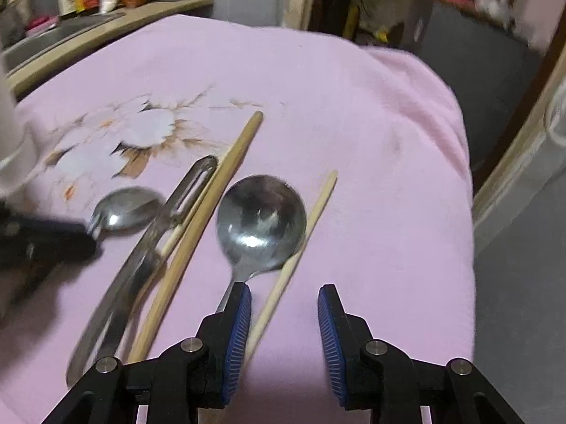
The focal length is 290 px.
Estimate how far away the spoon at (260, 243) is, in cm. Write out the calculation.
True size ~ 3.8 cm
Edge pixels: (219, 243), (300, 244)
Size in pixels = sqrt((300 - 219)**2 + (244 - 243)**2) = 81 px
Distance from the camera = focal length * true size / size in pixels = 290 * 3.8 / 81 = 13.6 cm
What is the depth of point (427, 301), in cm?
13.1
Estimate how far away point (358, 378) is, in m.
0.068
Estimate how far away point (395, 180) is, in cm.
18.4
